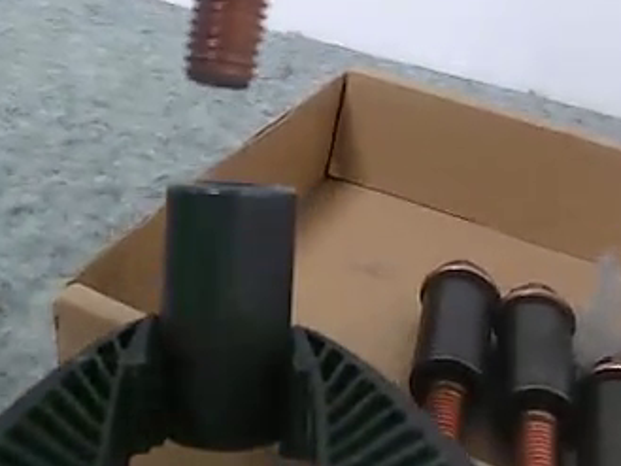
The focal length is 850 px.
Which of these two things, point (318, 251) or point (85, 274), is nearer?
point (85, 274)

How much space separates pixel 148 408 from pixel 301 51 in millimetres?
327

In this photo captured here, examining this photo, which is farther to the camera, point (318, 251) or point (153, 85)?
point (153, 85)

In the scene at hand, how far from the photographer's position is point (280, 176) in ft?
0.823

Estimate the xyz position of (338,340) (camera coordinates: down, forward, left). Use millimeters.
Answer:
(28, 222, -7)

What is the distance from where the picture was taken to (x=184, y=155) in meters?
0.305

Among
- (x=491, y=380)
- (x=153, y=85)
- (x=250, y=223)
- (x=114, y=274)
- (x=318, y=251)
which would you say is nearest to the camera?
(x=250, y=223)

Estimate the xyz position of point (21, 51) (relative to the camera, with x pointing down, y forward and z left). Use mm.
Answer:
(-81, 371, 129)

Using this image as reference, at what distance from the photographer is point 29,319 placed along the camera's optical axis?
21.4 centimetres

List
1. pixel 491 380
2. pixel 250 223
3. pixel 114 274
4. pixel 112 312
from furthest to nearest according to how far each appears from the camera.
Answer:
pixel 491 380
pixel 114 274
pixel 112 312
pixel 250 223

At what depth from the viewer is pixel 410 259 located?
25.9cm

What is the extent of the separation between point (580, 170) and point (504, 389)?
0.090 metres

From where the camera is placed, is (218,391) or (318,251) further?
(318,251)

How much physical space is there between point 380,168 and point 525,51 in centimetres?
16.0

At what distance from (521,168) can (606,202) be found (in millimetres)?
27

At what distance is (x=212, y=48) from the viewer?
0.328 feet

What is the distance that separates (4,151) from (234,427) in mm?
202

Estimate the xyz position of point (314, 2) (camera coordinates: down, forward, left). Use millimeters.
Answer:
(-120, 434, -2)

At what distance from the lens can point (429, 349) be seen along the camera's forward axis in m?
0.201

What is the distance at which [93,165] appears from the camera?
28.9 centimetres

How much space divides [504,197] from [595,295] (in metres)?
0.058

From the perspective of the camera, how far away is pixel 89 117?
0.322 metres

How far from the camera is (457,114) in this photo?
26.7 cm
